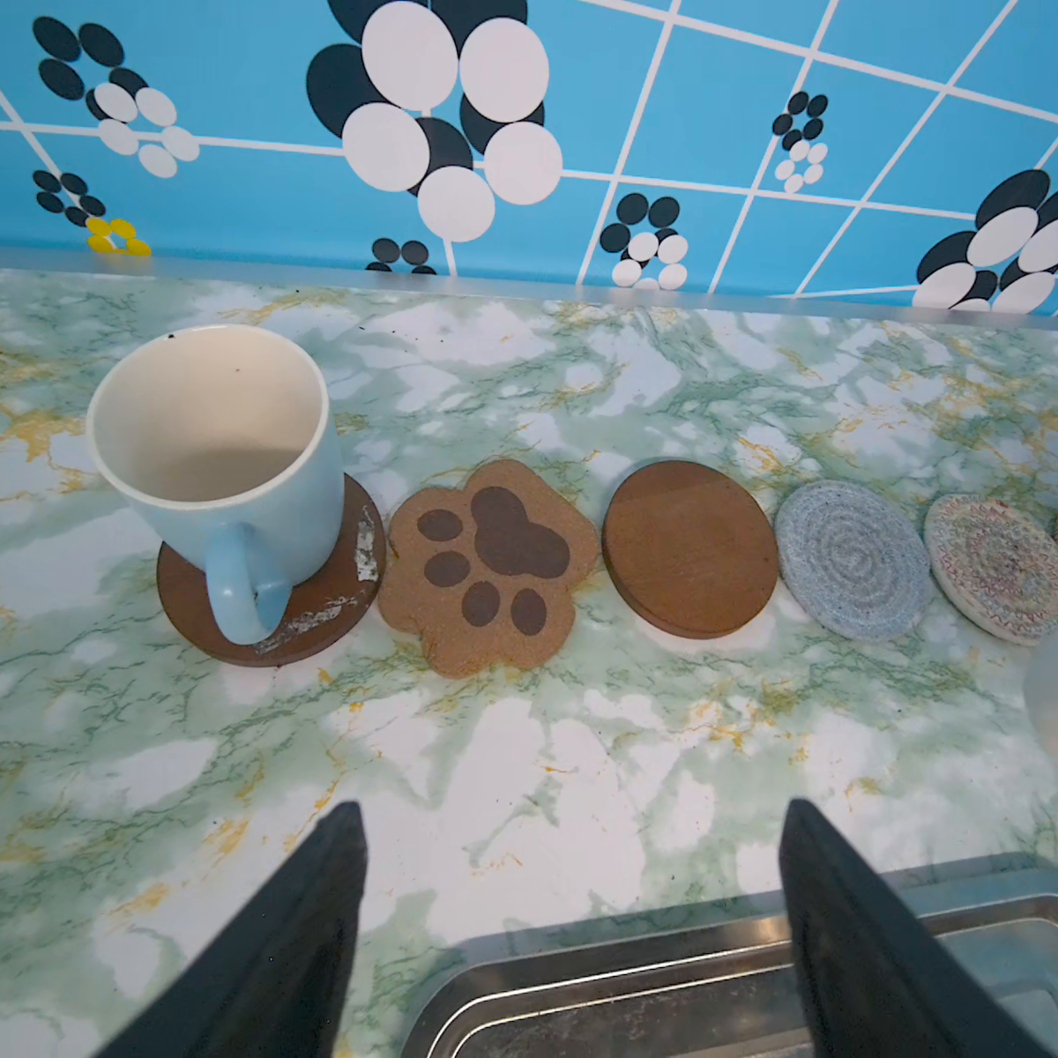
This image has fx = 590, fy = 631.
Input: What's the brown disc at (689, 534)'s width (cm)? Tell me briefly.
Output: Measured across, the brown disc at (689, 534) comes to 10.9 cm.
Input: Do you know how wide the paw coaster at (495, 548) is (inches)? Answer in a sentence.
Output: The breadth of the paw coaster at (495, 548) is about 4.8 in.
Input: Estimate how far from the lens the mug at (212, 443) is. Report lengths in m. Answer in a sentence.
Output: Seen from the camera, the mug at (212, 443) lies at a depth of 0.281 m.
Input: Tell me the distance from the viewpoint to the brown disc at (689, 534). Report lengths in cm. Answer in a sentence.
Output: The brown disc at (689, 534) is at a depth of 37.0 cm.
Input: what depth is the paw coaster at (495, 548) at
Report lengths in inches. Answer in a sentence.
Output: Measured from the camera, the paw coaster at (495, 548) is 13.7 in away.
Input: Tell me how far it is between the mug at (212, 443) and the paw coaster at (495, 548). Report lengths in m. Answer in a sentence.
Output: Measured point to point, the mug at (212, 443) and the paw coaster at (495, 548) are 0.153 m apart.
